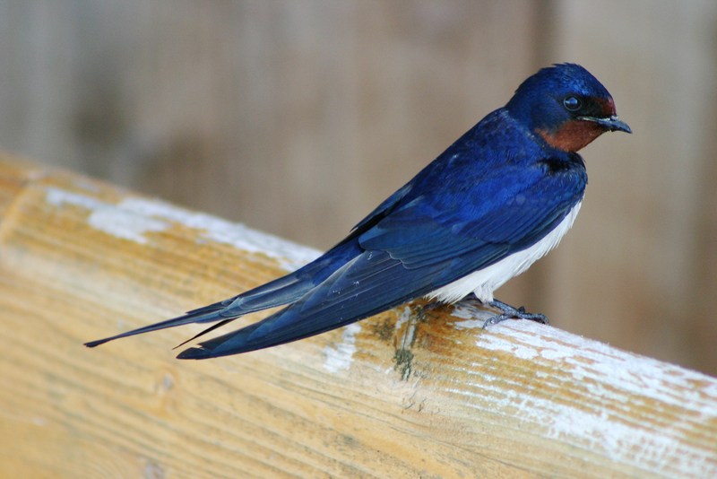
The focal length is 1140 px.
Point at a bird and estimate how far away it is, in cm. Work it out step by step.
Location: (439, 224)
Endpoints: (90, 345), (618, 117)
Size in pixels = sqrt((618 - 90)^2 + (345 - 117)^2) = 575 px
Physical size ≈ 16.3 cm
Distance = focal length * physical size / size in pixels = 1140 * 16.3 / 575 = 32.3 cm
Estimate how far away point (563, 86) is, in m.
0.341
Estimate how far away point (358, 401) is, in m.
0.263
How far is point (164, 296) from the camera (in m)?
0.299
